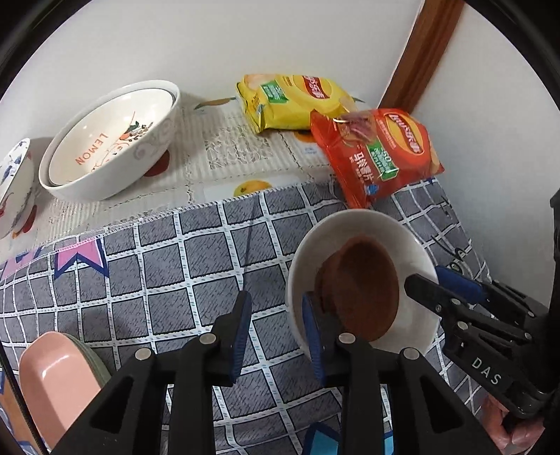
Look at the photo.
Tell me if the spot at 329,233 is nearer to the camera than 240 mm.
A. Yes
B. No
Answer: A
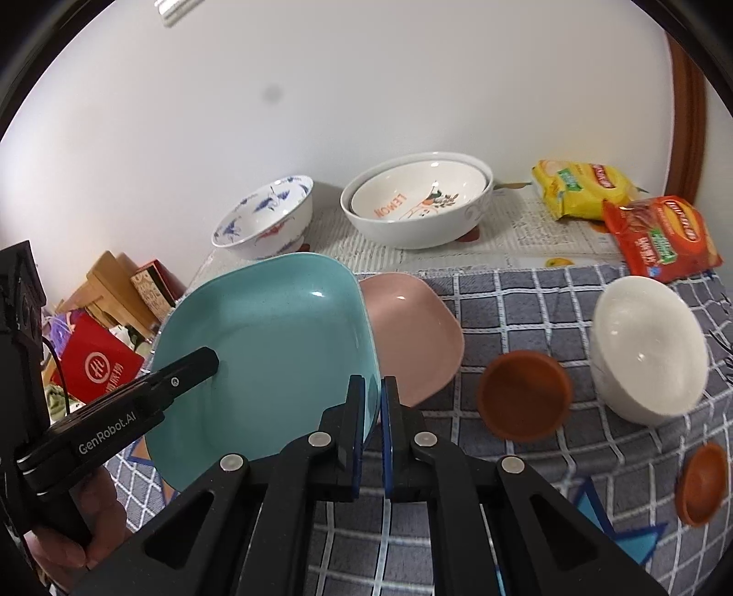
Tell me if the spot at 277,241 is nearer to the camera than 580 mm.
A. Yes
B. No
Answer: A
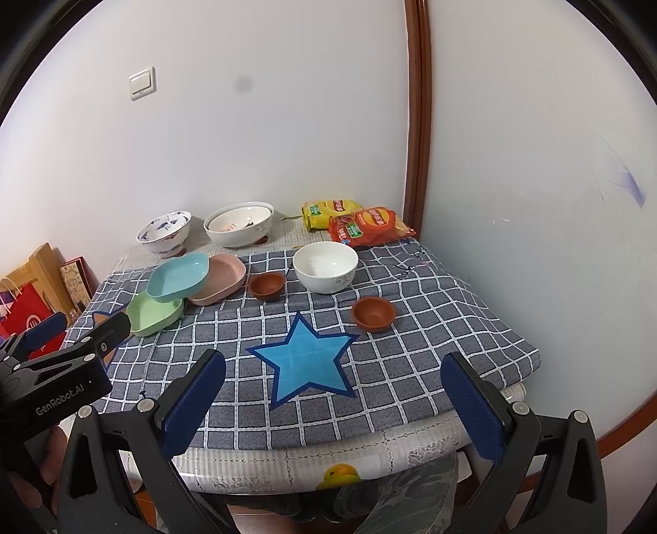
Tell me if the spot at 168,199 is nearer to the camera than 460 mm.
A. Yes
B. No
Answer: B
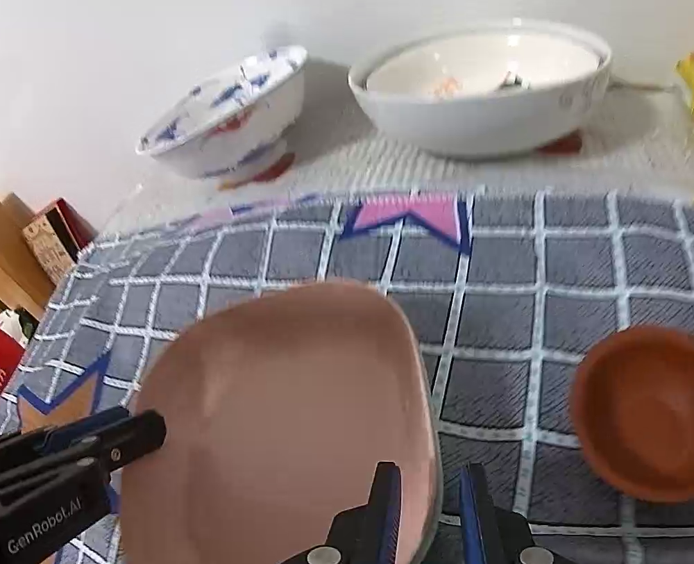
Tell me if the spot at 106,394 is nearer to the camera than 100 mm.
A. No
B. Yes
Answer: A
